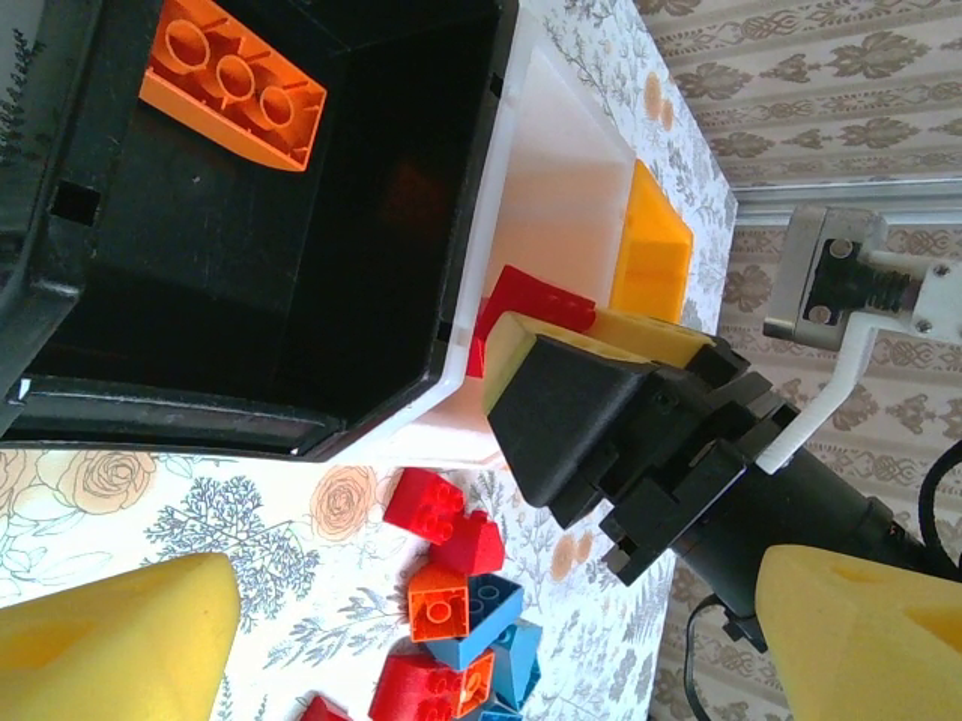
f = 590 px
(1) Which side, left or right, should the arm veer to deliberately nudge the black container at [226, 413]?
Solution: left
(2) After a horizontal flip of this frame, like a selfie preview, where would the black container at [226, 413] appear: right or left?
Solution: right
